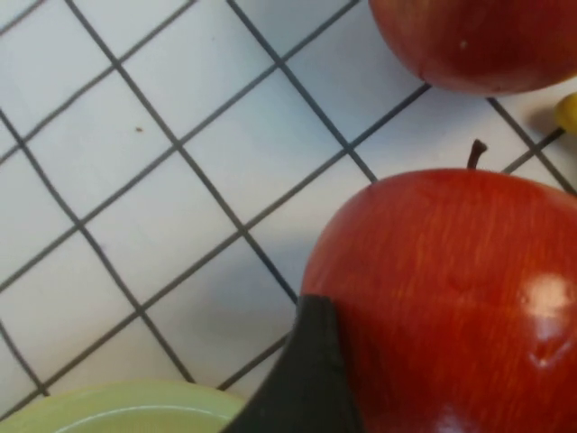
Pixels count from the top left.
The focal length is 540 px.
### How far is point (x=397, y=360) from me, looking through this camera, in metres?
0.088 m

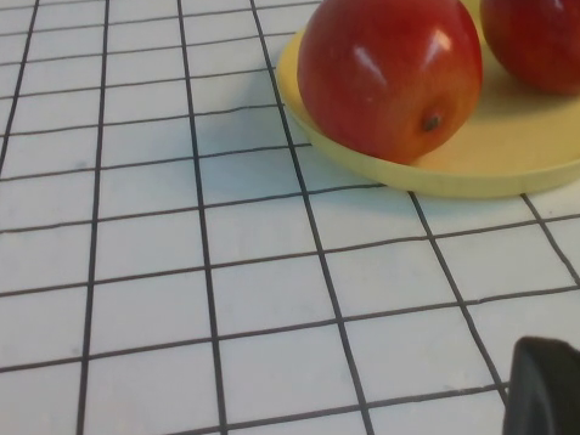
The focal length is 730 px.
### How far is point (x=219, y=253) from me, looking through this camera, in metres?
0.301 m

